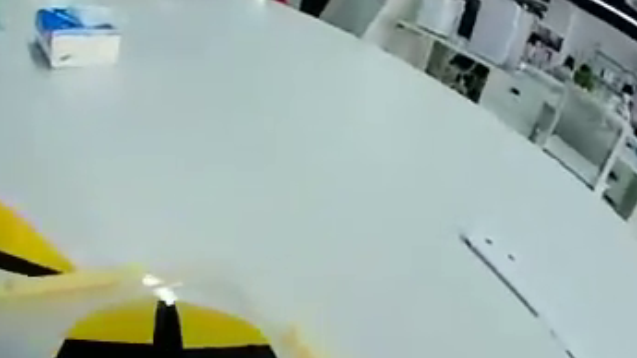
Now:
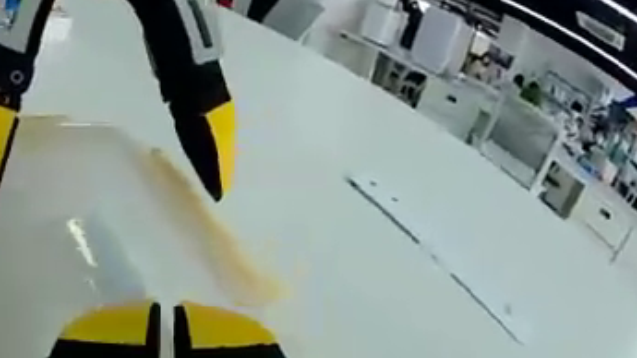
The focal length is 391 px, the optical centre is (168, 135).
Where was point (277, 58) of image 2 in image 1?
[352, 64]
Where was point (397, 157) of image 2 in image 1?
[499, 190]
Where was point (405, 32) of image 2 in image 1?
[462, 20]
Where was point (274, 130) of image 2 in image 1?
[374, 172]
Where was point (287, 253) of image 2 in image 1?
out of view
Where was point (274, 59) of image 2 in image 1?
[349, 67]
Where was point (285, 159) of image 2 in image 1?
[395, 218]
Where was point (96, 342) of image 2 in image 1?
on the gripper
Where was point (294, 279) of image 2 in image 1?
out of view
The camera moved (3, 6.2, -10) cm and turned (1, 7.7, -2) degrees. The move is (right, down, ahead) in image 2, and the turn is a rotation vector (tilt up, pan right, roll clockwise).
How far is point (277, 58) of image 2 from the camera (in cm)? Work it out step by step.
Same point in image 1: (352, 64)
Lens distortion: too large to triangulate
Estimated depth ≈ 92.7 cm
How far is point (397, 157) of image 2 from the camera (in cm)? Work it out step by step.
Same point in image 1: (499, 190)
Lens distortion: too large to triangulate
Estimated depth ≈ 54.3 cm
